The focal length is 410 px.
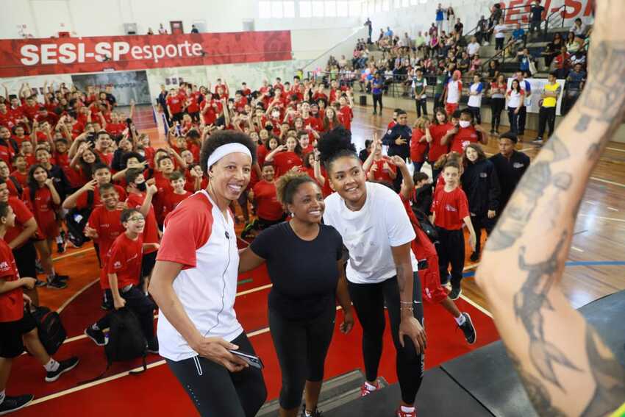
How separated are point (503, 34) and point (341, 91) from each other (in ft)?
28.7

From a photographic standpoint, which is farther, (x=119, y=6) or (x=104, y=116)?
(x=119, y=6)

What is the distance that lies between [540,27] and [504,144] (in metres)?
14.3

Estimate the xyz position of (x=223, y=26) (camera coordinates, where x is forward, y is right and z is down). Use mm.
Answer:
(28078, -6171, -12596)

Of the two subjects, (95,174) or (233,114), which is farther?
(233,114)

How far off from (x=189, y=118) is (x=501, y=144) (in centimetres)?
824

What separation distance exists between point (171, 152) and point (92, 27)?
908 inches

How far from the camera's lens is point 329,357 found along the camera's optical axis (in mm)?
4098

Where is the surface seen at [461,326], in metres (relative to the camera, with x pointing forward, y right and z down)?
(4.19, 1.53, 1.22)

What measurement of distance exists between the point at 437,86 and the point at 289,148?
12057 mm

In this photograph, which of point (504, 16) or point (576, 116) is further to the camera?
point (504, 16)

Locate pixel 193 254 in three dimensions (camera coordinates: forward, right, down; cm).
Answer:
(194, -57, 22)

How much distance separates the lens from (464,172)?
5.76 metres

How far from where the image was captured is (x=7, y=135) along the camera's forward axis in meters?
8.17

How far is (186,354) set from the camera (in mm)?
2023

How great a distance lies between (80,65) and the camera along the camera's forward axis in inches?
736

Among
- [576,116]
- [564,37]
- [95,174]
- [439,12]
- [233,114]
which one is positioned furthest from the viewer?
[439,12]

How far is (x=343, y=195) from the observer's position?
267 centimetres

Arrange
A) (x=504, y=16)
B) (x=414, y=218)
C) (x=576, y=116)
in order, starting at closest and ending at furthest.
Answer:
(x=576, y=116) < (x=414, y=218) < (x=504, y=16)

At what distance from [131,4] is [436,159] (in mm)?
25268

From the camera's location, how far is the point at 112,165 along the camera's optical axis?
263 inches

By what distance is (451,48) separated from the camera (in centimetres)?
1911

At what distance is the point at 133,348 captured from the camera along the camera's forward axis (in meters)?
4.04
